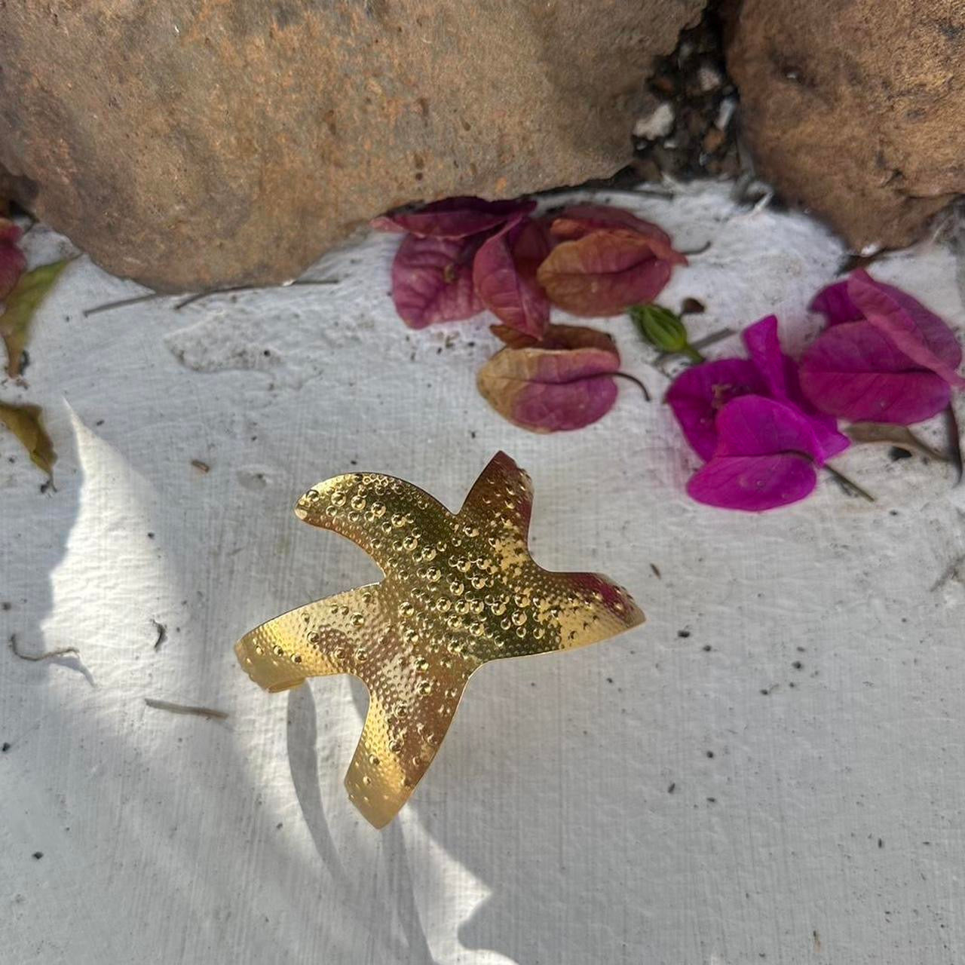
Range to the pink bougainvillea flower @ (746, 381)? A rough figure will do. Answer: 30 centimeters
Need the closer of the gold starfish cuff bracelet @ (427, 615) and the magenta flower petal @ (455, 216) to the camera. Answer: The gold starfish cuff bracelet
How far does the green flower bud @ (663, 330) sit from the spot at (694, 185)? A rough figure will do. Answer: 4 centimeters
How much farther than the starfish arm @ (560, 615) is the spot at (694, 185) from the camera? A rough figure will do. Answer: 6 centimeters
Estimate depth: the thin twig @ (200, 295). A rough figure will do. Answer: 32 centimeters
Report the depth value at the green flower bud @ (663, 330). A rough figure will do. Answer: 31 centimeters
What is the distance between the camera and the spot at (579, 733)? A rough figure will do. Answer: 29 centimeters
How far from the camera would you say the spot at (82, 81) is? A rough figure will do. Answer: 28 centimeters
